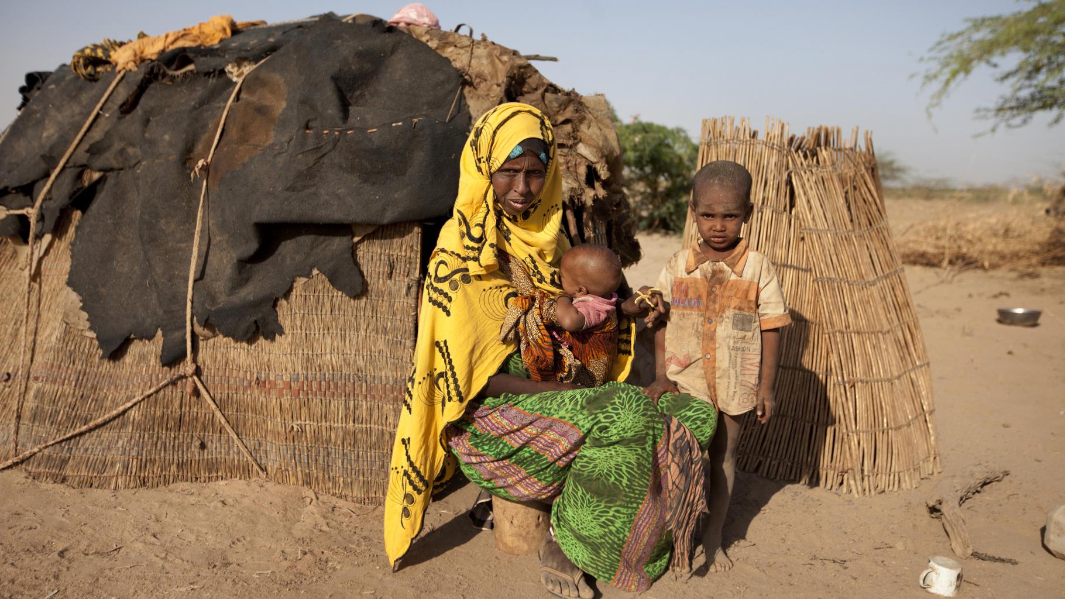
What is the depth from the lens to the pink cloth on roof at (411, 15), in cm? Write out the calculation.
Edges: (389, 20), (439, 25)
True span across the line of sight ≈ 28.5 cm
Span in pixels = √((439 − 389)² + (25 − 20)²) = 50 px
Focal length ≈ 700 px
Distance = focal length × true span ÷ span in pixels = 700 × 28.5 ÷ 50 = 399.0 cm
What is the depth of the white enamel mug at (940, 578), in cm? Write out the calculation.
Edges: (920, 574), (959, 585)
True span across the line of sight ≈ 15.7 cm
Span in pixels = √((959 − 920)² + (585 − 574)²) = 41 px
Distance = focal length × true span ÷ span in pixels = 700 × 15.7 ÷ 41 = 268.0 cm
